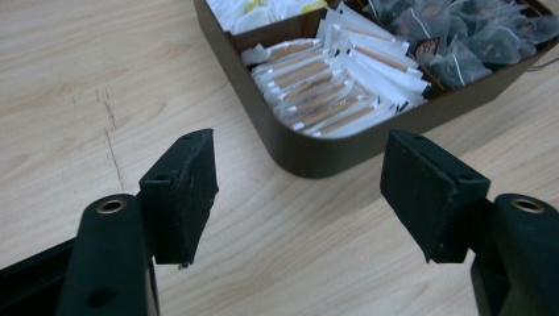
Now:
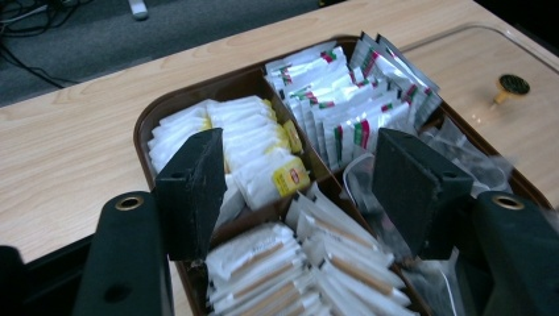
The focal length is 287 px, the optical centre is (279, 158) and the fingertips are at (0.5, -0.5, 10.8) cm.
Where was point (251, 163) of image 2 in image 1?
[282, 2]
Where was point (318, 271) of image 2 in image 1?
[345, 55]
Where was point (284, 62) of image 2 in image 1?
out of view
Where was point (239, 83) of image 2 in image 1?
out of view
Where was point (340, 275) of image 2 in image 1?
[363, 57]
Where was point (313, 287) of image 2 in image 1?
[340, 64]
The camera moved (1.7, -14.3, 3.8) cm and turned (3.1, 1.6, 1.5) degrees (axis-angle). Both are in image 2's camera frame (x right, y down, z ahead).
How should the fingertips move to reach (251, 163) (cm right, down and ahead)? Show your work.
In image 1: (282, 2)
Lens distortion: small
With the camera's turn undone = (282, 2) rotated by (-3.1, -1.6, -1.5) degrees = (270, 22)
Parallax in y = 22 − 163 = -141 px
Pixels from centre = 22 − 158 = -136 px
Depth = (focal length × move down − pixels from centre × move ahead) ÷ parallax = (287 × (-14.3) − (-136) × 3.8) ÷ (-141) = (-4104.1 − (-516.8)) ÷ (-141) = -3587.3 ÷ (-141) = 25.4 cm
Right of the camera = (x − centre x) × depth ÷ focal length = (251 − 279) × 25.4 ÷ 287 = -2.5 cm
Down from the camera = (y − centre y) × depth ÷ focal length = (163 − 158) × 25.4 ÷ 287 = 0.4 cm
From the fingertips = (right, down, depth) − fingertips = (-2.5, 0.4, 25.4) − (0.5, -0.5, 10.8) = (-3.0, 0.9, 14.6) cm
Between the fingers? no
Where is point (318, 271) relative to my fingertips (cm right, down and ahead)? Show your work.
In image 1: (345, 55)
Lens distortion: small
With the camera's turn undone = (345, 55) rotated by (-3.1, -1.6, -1.5) degrees = (333, 71)
Parallax in y = 71 − 271 = -200 px
Pixels from centre = 71 − 158 = -87 px
Depth = (focal length × move down − pixels from centre × move ahead) ÷ parallax = (287 × (-14.3) − (-87) × 3.8) ÷ (-200) = (-4104.1 − (-330.6)) ÷ (-200) = -3773.5 ÷ (-200) = 18.9 cm
Right of the camera = (x − centre x) × depth ÷ focal length = (318 − 279) × 18.9 ÷ 287 = 2.6 cm
Down from the camera = (y − centre y) × depth ÷ focal length = (271 − 158) × 18.9 ÷ 287 = 7.4 cm
From the fingertips = (right, down, depth) − fingertips = (2.6, 7.4, 18.9) − (0.5, -0.5, 10.8) = (2.1, 7.9, 8.1) cm
Between the fingers? no
